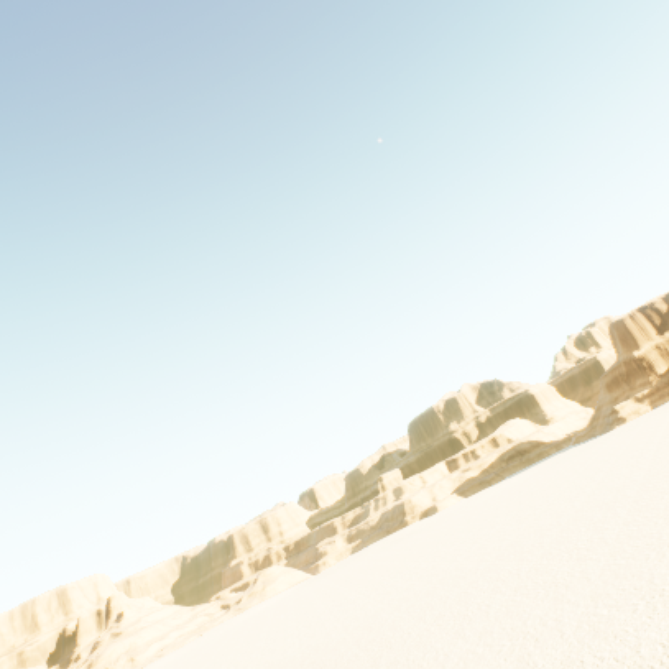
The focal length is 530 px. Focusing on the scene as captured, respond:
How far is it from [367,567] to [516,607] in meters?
46.6

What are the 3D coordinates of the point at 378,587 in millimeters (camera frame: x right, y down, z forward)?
(3348, 18736, 37422)

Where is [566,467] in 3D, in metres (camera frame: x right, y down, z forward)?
(26.25, 15.26, 57.01)

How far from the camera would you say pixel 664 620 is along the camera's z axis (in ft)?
33.5

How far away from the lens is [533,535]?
26994mm

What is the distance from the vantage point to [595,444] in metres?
67.2

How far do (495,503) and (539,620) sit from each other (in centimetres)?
4626

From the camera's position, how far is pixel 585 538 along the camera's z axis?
20.4 metres

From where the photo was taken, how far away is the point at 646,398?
75463 mm

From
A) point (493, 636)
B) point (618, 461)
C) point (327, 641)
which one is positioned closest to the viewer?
point (493, 636)

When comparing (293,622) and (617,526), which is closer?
(617,526)

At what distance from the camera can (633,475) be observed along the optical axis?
29333 mm

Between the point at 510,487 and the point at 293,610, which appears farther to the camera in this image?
the point at 510,487

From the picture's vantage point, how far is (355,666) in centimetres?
1905

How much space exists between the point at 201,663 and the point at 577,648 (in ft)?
155

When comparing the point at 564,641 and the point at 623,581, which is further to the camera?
the point at 623,581

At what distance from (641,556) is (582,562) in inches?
111

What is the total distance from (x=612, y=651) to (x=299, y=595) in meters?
66.3

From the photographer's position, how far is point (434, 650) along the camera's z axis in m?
16.1

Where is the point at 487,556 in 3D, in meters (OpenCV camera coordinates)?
(8.43, 12.27, 27.66)

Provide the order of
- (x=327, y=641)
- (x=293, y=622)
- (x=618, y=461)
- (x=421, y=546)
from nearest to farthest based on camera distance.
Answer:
1. (x=327, y=641)
2. (x=618, y=461)
3. (x=293, y=622)
4. (x=421, y=546)

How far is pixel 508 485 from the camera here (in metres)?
74.2

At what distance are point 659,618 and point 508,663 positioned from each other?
374 centimetres
